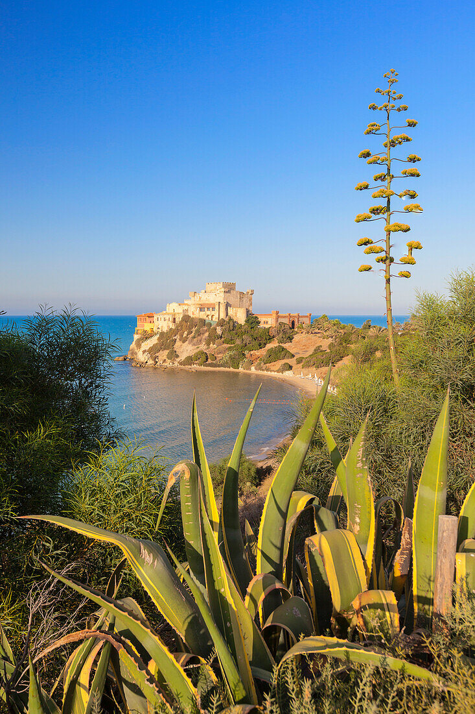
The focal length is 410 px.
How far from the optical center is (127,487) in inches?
135

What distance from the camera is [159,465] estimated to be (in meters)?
3.87

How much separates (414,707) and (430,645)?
0.26 metres

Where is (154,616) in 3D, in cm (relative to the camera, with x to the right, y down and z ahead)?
(-62, 195, 307)

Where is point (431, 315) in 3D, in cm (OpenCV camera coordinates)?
(382, -81, 807)

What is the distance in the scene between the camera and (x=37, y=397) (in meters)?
5.04

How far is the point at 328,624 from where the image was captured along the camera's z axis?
1.98m

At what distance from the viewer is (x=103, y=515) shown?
10.4 feet

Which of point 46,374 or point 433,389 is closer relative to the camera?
point 46,374

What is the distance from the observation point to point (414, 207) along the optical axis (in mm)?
10844

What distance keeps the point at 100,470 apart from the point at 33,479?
2.43 feet

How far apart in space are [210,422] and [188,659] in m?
30.8

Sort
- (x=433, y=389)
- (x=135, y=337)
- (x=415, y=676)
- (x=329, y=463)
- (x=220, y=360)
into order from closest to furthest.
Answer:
(x=415, y=676) → (x=433, y=389) → (x=329, y=463) → (x=220, y=360) → (x=135, y=337)

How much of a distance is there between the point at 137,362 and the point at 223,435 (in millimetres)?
42032

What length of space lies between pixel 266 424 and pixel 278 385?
13.4 meters

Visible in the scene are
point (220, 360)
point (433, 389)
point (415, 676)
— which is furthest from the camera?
point (220, 360)

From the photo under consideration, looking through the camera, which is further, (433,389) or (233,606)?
(433,389)

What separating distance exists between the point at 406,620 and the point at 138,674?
1349 millimetres

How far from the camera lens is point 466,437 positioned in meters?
6.80

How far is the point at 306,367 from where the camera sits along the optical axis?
49.4 meters

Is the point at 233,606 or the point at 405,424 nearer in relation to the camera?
the point at 233,606

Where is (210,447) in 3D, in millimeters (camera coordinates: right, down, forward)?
(-1654, 5495, 24875)

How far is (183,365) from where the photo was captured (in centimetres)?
6188
